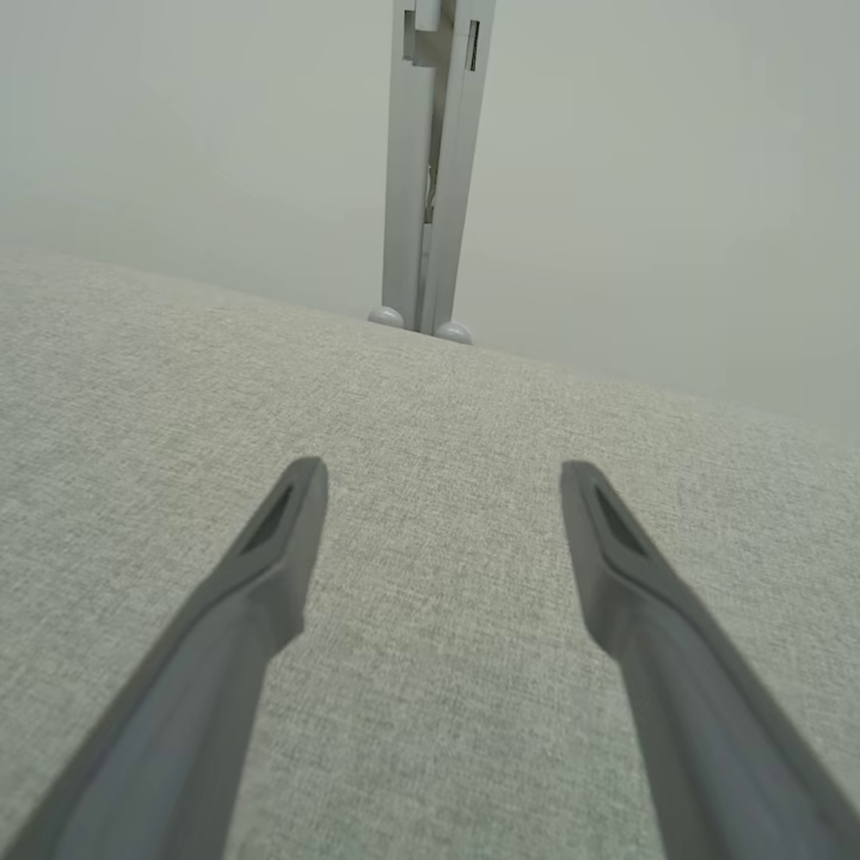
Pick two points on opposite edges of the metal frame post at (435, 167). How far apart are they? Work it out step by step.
Physical size ≈ 7.9 cm
Edge pixels: (387, 163), (471, 170)
Size in the image = √((471 − 387)² + (170 − 163)²) = 84 px
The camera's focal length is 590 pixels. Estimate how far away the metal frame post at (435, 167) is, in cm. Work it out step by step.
Distance from the camera = focal length × physical size / size in the image = 590 × 7.9 / 84 = 55.5 cm
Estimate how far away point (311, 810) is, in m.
0.12
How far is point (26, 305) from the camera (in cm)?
28.4
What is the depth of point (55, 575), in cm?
15.4
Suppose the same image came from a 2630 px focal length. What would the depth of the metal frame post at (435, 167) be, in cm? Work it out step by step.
Distance from the camera = focal length × physical size / size in the image = 2630 × 7.9 / 84 = 247.3 cm
